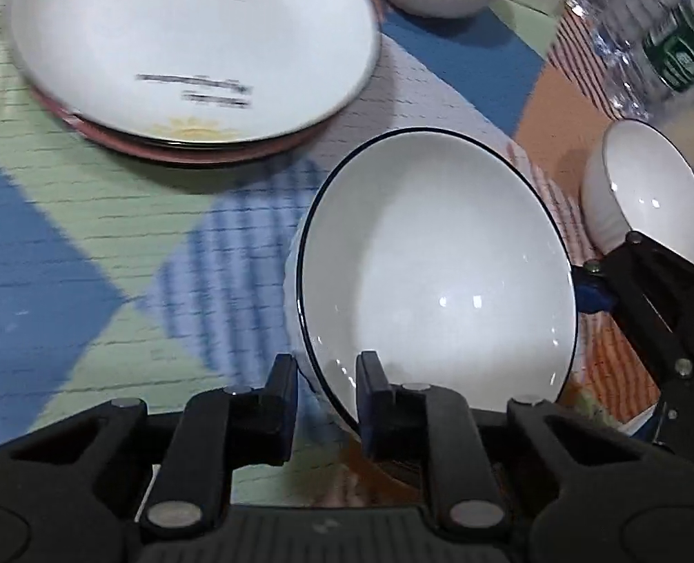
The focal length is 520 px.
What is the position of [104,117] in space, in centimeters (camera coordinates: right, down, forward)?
(-11.2, -7.5, 21.0)

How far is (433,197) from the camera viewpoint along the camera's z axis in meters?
0.192

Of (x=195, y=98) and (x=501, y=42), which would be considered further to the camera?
(x=501, y=42)

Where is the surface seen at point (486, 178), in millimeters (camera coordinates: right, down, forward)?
(55, -40, 196)

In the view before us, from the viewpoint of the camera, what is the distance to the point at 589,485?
6.6 centimetres

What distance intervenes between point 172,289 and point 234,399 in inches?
5.83

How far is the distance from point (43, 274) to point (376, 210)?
0.158m

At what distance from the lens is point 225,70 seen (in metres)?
0.250

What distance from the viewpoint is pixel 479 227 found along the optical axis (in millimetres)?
204

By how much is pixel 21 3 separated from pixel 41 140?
0.075 metres

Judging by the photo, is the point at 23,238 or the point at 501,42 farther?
the point at 501,42

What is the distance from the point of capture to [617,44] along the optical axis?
0.422 meters

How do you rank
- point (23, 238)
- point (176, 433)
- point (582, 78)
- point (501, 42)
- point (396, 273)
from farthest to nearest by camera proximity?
point (582, 78), point (501, 42), point (23, 238), point (396, 273), point (176, 433)

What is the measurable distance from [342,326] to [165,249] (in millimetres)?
113

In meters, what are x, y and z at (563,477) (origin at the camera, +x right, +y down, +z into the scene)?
(0.033, 0.031, 0.071)

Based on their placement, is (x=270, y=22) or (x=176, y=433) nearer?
(x=176, y=433)

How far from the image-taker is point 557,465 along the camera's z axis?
0.245 ft

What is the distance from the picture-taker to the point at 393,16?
0.350m

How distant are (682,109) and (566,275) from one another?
305mm

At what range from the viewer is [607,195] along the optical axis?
0.296 m

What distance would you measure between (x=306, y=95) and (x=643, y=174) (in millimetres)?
269

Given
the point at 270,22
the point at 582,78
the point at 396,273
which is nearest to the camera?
the point at 396,273

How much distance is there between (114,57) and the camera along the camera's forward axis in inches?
8.98
